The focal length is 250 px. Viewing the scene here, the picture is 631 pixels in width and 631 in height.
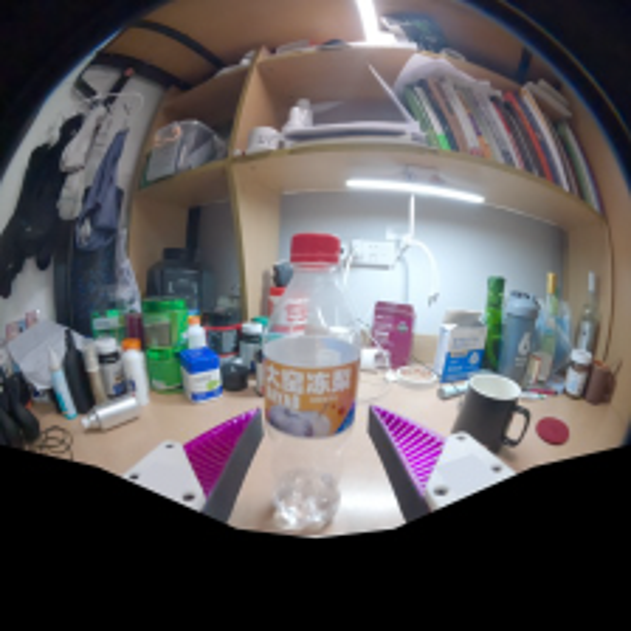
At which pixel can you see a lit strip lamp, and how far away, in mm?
(409, 187), 429 mm

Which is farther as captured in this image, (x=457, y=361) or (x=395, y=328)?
(x=395, y=328)

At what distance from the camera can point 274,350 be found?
131 mm

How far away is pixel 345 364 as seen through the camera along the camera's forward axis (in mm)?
129

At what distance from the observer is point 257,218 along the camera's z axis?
0.572m

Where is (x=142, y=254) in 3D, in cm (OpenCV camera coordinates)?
(-52.6, -17.8, 58.6)

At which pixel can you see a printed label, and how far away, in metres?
[311,395], 0.124 metres

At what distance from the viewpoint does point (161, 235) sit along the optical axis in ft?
2.148

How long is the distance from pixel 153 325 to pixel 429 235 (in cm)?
80.3

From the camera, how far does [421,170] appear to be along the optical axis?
398 mm

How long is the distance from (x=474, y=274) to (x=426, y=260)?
0.186 metres

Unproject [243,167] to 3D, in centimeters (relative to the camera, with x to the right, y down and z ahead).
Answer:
(-15.7, -31.4, 44.2)

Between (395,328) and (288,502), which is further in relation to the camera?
(395,328)

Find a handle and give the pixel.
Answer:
(525,426)

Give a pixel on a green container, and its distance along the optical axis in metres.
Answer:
(170, 328), 0.371 metres

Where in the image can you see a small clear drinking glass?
[305,502]

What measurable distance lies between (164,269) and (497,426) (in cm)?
74.1

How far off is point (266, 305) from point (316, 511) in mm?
548

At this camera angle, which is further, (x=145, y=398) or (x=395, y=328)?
(x=395, y=328)

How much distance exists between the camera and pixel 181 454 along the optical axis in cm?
7.8

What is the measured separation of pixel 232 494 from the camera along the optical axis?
78mm

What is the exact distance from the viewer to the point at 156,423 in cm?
29.3
